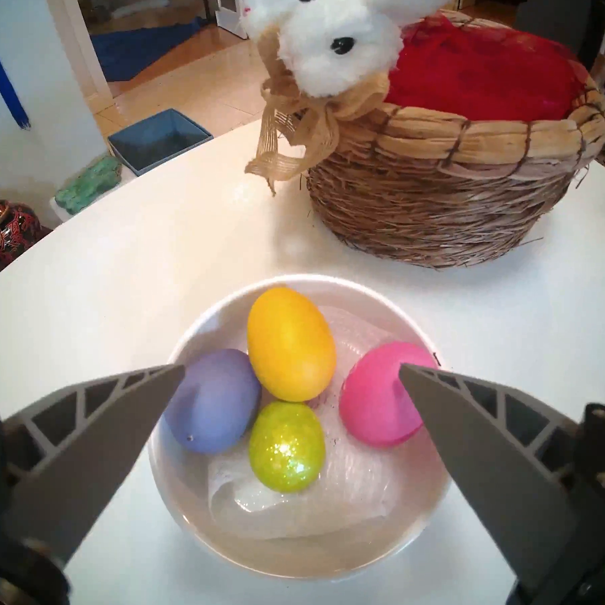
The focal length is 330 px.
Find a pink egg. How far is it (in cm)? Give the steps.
Pixel: (379, 414)
Endpoints: (371, 445), (399, 341)
Span in pixels = √((399 - 371)² + (445 - 341)²) = 108 px
True span ≈ 4.8 cm
Depth = focal length · true span / span in pixels = 330 · 4.8 / 108 = 14.7 cm
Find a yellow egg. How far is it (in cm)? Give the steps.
Pixel: (289, 340)
Endpoints: (266, 290), (312, 397)
Span in pixels = √((312 - 266)² + (397 - 290)²) = 116 px
True span ≈ 5.4 cm
Depth = focal length · true span / span in pixels = 330 · 5.4 / 116 = 15.4 cm
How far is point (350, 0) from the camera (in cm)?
12.6
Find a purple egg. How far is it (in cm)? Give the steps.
Pixel: (212, 407)
Endpoints: (192, 450), (239, 350)
Span in pixels = √((239 - 192)² + (450 - 350)²) = 110 px
True span ≈ 4.9 cm
Depth = focal length · true span / span in pixels = 330 · 4.9 / 110 = 14.7 cm
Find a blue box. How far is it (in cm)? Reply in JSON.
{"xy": [161, 136], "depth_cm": 142.5}
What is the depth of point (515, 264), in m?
0.24
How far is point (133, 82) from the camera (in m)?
2.50
